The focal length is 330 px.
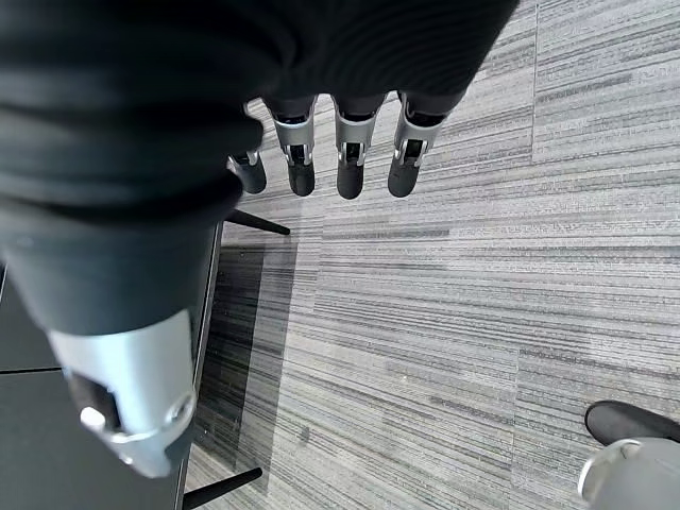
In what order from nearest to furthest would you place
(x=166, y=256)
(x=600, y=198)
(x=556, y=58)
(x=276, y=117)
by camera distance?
(x=166, y=256)
(x=276, y=117)
(x=600, y=198)
(x=556, y=58)

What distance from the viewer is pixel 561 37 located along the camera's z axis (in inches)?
21.96

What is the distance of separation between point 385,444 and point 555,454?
281 mm

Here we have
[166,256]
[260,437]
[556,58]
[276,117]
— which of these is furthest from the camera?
[260,437]

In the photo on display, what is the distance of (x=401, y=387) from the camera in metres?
0.644

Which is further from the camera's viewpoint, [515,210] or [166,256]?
[515,210]

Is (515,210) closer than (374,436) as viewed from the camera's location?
Yes

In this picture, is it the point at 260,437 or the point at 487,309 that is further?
the point at 260,437

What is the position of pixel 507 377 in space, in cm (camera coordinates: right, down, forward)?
(29.1, 17.1, 53.6)

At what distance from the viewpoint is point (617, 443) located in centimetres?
26.6

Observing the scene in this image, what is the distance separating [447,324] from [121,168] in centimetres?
62.1

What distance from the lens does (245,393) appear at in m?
0.937

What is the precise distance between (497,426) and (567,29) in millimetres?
661

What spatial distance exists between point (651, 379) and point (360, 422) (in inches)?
18.42

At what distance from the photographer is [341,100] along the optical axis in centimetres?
13.7

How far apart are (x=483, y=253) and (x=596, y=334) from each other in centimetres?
19.5

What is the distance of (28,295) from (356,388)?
2.291 ft

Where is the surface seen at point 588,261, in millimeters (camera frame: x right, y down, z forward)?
(387, -12, 494)

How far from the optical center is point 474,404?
55.8 cm

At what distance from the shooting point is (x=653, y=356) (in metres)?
0.437

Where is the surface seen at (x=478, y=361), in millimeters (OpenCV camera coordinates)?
(258, 154, 565)

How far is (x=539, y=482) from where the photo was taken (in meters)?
0.488

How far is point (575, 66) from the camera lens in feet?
1.768
